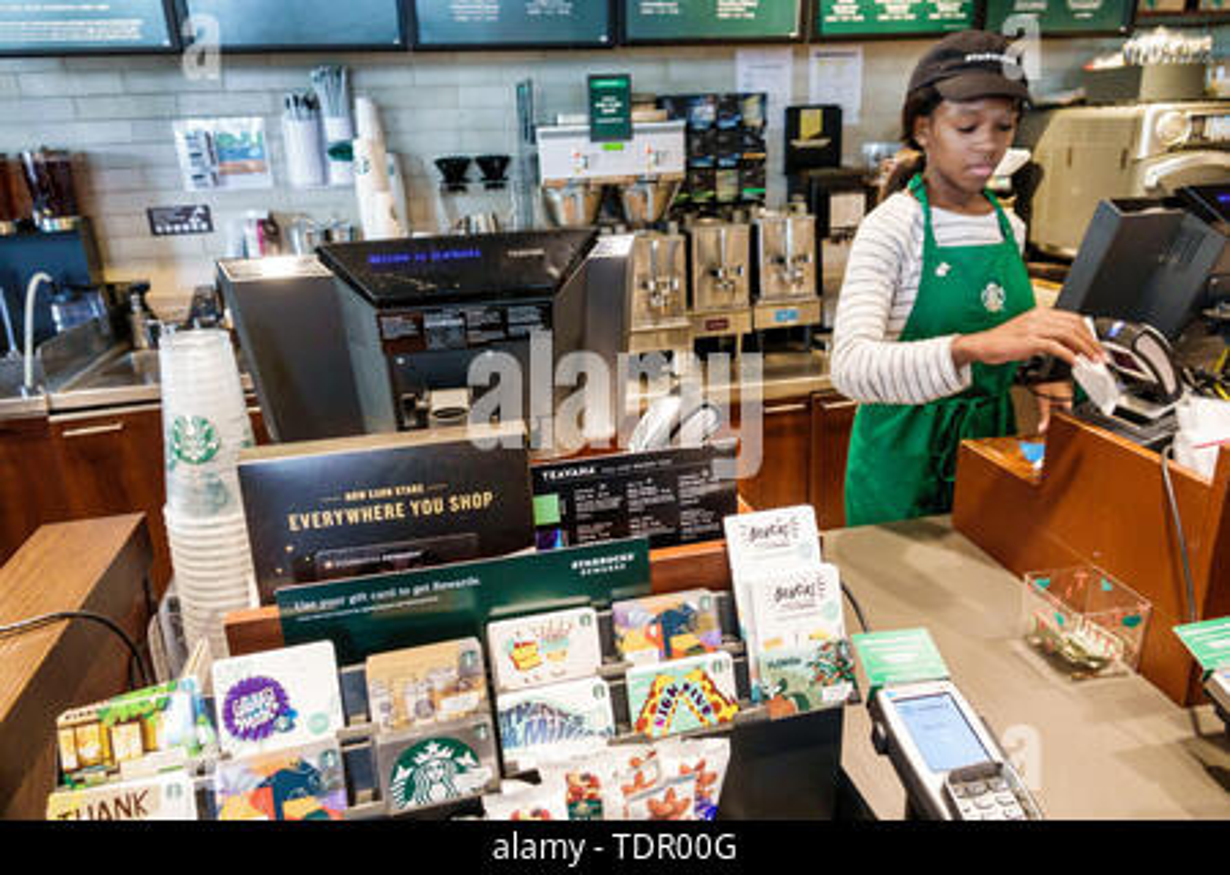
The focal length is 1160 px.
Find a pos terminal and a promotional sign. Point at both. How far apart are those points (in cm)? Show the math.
Pos terminal: at (947, 756), depth: about 75.2 cm
Promotional sign: at (455, 597), depth: about 75.3 cm
Offset across the image: about 33.4 cm
Depth offset = 75.3 - 75.2 = 0.1 cm
Straight-line distance = sqrt(offset across the image^2 + depth offset^2) = sqrt(33.4^2 + 0.1^2) = 33.4 cm
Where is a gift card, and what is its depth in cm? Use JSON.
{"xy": [129, 799], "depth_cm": 65.9}
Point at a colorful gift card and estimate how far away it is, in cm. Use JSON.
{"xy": [132, 734], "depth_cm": 68.8}
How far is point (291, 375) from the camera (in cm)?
103.2
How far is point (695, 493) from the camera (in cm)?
83.6
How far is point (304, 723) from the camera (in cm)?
70.3
